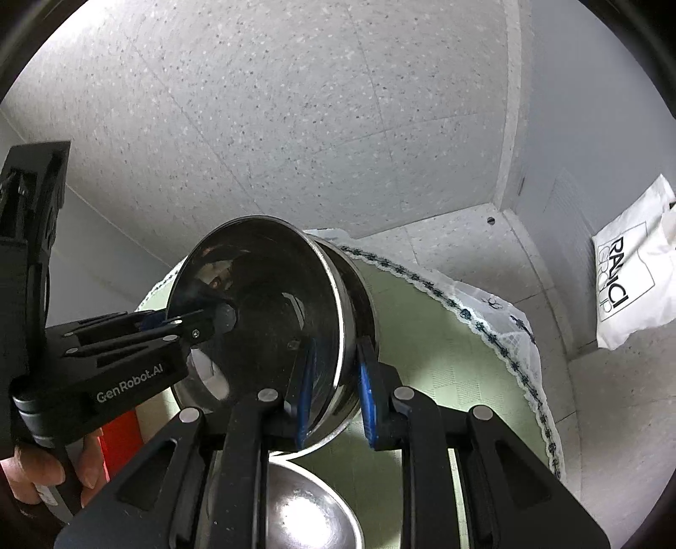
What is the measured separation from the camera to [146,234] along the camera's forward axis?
3.506 ft

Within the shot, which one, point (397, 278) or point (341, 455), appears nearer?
point (341, 455)

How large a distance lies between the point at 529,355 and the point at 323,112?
0.894 m

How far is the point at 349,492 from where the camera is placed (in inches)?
5.66

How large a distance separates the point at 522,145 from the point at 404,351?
1240 mm

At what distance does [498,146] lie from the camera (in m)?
0.920

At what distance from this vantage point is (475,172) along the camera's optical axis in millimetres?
1063

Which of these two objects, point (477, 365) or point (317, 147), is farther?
point (317, 147)

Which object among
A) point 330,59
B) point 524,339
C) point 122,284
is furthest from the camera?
point 122,284

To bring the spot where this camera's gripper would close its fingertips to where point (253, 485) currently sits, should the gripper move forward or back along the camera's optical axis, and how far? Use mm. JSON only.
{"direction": "back", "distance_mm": 87}

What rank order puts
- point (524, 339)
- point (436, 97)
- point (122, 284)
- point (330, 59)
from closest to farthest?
point (524, 339), point (330, 59), point (436, 97), point (122, 284)

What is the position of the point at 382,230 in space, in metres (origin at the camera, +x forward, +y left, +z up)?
(1.388, -0.260, 0.263)

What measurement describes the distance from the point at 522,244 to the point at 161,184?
5.614ft

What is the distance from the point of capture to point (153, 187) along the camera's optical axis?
2.804 feet

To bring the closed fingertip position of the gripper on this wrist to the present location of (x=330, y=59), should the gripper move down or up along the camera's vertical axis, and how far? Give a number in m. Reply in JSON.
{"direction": "up", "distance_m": 0.706}

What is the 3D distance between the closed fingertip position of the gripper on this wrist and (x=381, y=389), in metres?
0.049

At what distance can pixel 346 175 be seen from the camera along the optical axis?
102.3cm

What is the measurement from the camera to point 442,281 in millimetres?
194

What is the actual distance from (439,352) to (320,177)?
0.981 metres

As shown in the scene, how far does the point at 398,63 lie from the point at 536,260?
3.545 feet

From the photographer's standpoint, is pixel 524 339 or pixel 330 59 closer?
pixel 524 339

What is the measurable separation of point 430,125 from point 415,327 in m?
0.965

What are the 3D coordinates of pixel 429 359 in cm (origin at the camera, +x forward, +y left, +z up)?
(17.0, -6.7, -5.7)

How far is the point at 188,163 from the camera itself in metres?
0.817

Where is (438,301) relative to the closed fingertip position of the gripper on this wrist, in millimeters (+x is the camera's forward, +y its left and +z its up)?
(55, -77, 19)

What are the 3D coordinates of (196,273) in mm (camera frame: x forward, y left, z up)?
(159, 93, 4)

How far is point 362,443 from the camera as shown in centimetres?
15.9
